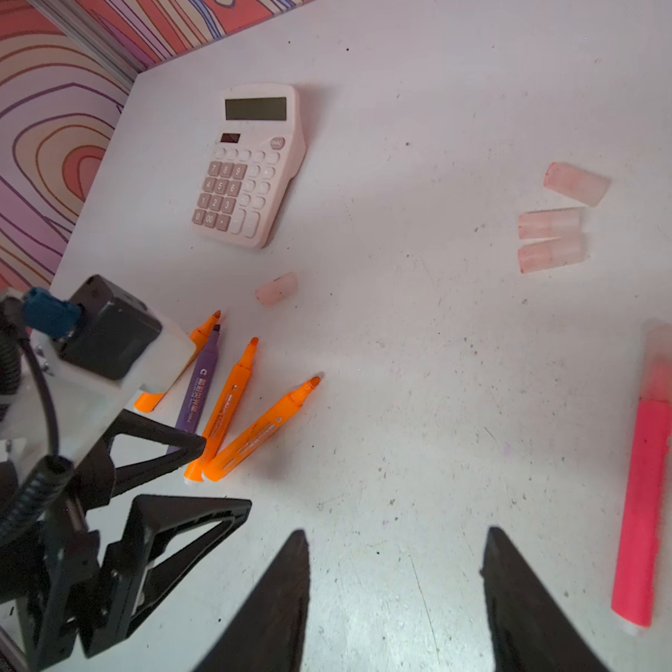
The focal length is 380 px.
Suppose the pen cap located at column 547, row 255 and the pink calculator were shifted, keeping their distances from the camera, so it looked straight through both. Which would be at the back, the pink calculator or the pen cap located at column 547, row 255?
The pink calculator.
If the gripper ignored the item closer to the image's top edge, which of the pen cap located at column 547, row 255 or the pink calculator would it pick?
The pen cap.
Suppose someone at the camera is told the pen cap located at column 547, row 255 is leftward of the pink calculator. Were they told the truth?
No.
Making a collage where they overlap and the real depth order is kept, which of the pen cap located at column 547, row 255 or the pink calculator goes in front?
The pen cap.
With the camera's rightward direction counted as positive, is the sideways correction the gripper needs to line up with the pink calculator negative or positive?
Negative.
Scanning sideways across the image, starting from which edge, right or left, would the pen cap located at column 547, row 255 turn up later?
Left.
